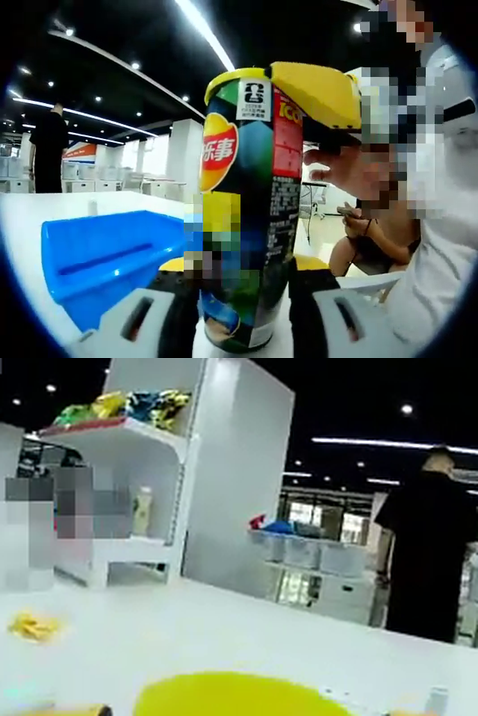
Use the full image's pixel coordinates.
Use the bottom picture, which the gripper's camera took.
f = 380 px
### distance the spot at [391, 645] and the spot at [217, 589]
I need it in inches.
Looks like 27.4 in.

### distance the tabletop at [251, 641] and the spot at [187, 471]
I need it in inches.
Looks like 28.5 in.

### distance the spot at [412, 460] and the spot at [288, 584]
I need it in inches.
Looks like 132.2 in.

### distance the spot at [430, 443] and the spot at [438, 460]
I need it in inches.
Looks like 130.3 in.

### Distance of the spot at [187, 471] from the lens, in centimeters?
It's about 134.3 cm away.

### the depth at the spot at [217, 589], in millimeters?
Estimated at 1416 mm.

